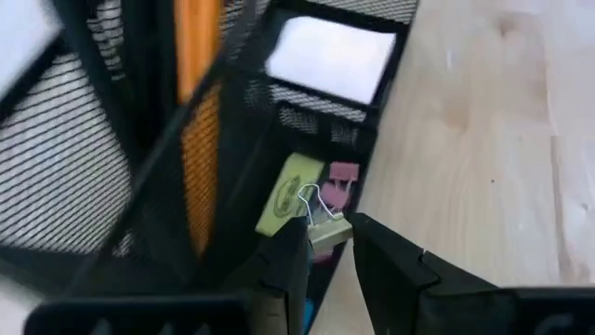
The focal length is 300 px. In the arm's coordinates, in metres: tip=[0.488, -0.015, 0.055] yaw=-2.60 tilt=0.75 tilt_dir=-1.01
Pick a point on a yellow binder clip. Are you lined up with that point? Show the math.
Yellow binder clip: at (329, 233)
Going straight down, the gripper lands at: (327, 223)
Error right in the image ~ 0.000 m
Error up in the image ~ -0.004 m
Image right, in the arm's axes = (cos(yaw), sin(yaw)) = (cos(-2.60), sin(-2.60)) = (-0.857, -0.516)
Image up, in the arm's axes = (-sin(yaw), cos(yaw)) = (0.516, -0.857)
Move = error right * image right + error up * image up = 0.000 * (-0.857, -0.516) + (-0.004) * (0.516, -0.857) = (-0.002, 0.003) m
Target = tip + move = (0.488, -0.015) + (-0.002, 0.003) = (0.486, -0.012) m
Distance to move = sqrt((-0.002)**2 + 0.003**2) = 0.004 m
Lined up (within 0.02 m)? 0.004 < 0.02, so yes
